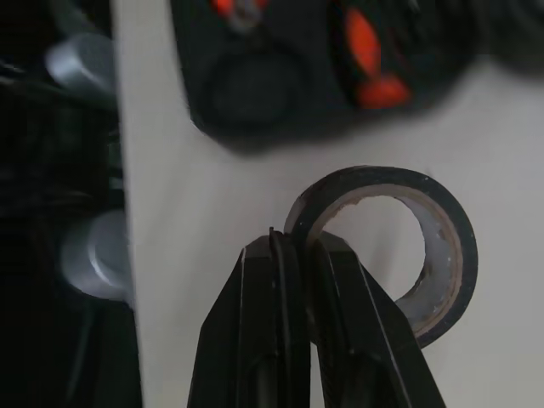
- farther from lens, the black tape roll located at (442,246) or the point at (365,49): the point at (365,49)
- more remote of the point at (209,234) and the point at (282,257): the point at (209,234)
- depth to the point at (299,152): 18.2 cm
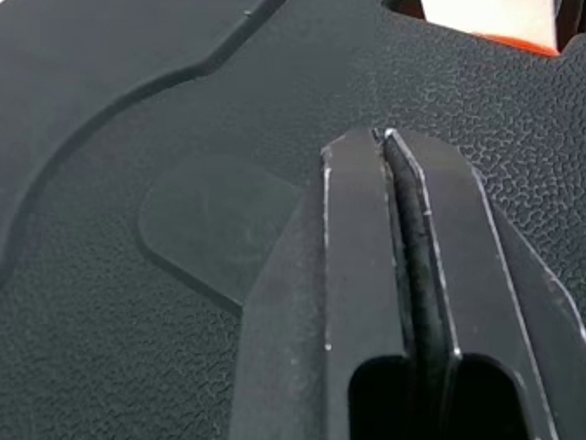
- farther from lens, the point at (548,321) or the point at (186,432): the point at (186,432)
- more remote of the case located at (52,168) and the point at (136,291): the case located at (52,168)
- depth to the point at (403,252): 6.8 cm
